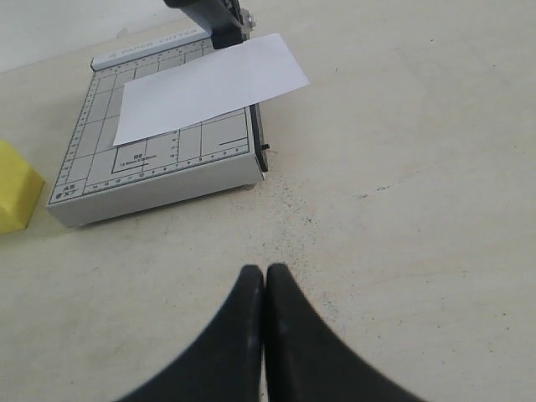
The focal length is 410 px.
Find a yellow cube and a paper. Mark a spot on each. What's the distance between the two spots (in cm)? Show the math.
Yellow cube: pixel (21, 183), depth ≈ 39.1 cm
Paper: pixel (240, 75), depth ≈ 39.3 cm
Difference across the image ≈ 23.0 cm
Depth difference = 39.3 − 39.1 = 0.2 cm
Straight-line distance = √(difference across the image² + depth difference²) = √(23.0² + 0.2²) = 23.0 cm
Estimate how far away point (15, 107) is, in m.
0.559
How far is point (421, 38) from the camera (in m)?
0.416
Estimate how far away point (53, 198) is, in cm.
34.3
